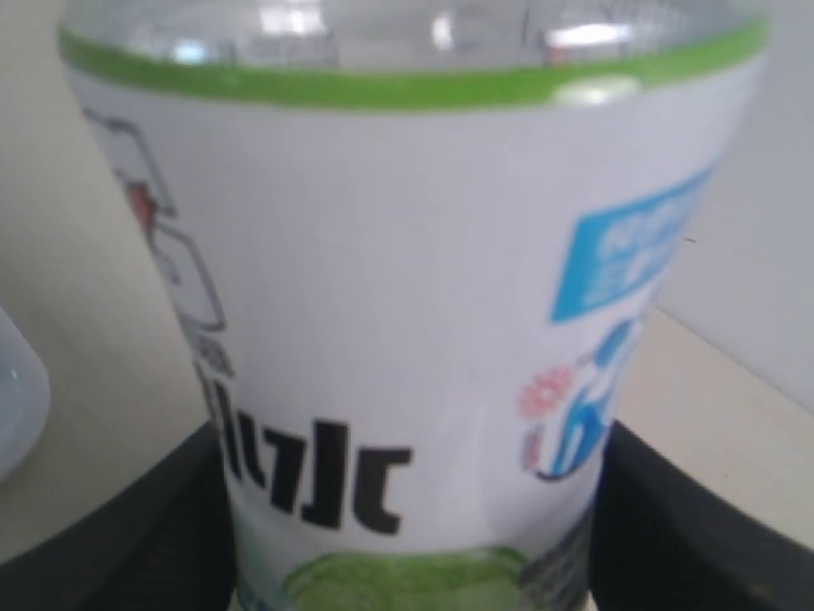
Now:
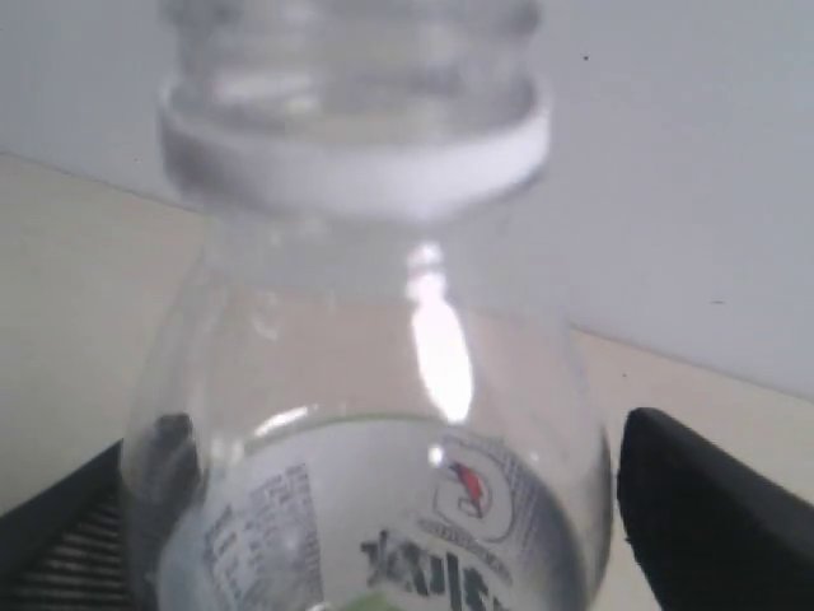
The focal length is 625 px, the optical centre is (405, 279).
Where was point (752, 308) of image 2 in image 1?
[721, 263]
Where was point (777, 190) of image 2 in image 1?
[806, 150]
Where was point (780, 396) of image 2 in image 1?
[704, 357]
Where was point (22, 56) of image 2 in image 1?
out of view
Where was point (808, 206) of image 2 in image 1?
out of view
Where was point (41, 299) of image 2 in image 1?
out of view
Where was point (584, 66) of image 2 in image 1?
out of view
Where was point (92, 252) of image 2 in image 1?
out of view
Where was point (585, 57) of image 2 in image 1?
out of view
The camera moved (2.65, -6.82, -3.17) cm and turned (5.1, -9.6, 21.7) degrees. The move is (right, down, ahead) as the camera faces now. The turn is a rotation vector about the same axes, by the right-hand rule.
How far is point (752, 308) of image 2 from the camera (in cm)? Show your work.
Same point in image 1: (721, 263)
Lens distortion: small
With the camera's turn undone = (721, 263) rotated by (-5.1, 9.6, -21.7) degrees = (839, 171)
Shift in y = 171 - 308 = -137 px
Pixels from centre = 171 - 279 = -108 px
Depth = (focal length * move down - pixels from centre * move ahead) / shift = (625 * (-6.82) - (-108) * (-3.17)) / (-137) = (-4262.5 - 342.36) / (-137) = -4604.86 / (-137) = 33.6 cm
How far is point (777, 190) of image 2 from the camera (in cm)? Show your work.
Same point in image 1: (806, 150)
Lens distortion: small
With the camera's turn undone = (806, 150) rotated by (-5.1, 9.6, -21.7) degrees = (879, 21)
Shift in y = 21 - 190 = -169 px
Pixels from centre = 21 - 279 = -258 px
Depth = (focal length * move down - pixels from centre * move ahead) / shift = (625 * (-6.82) - (-258) * (-3.17)) / (-169) = (-4262.5 - 817.86) / (-169) = -5080.36 / (-169) = 30.1 cm
